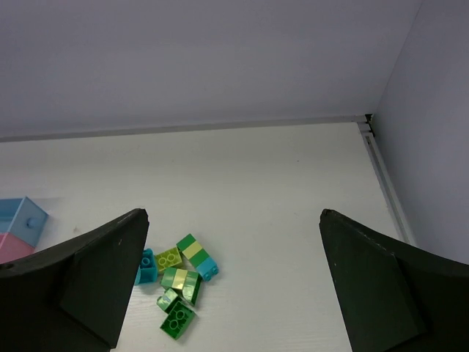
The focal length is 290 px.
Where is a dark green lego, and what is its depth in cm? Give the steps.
Pixel: (181, 315)
Edge pixels: (168, 314), (187, 327)
Apparent span = √((187 - 168)² + (327 - 314)²) = 23 px
Physical span ≈ 3.5 cm
Depth = focal length · physical span / apparent span = 290 · 3.5 / 23 = 44.1 cm
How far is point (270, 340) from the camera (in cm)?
43.4
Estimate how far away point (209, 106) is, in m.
0.691
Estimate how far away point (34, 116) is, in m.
0.704
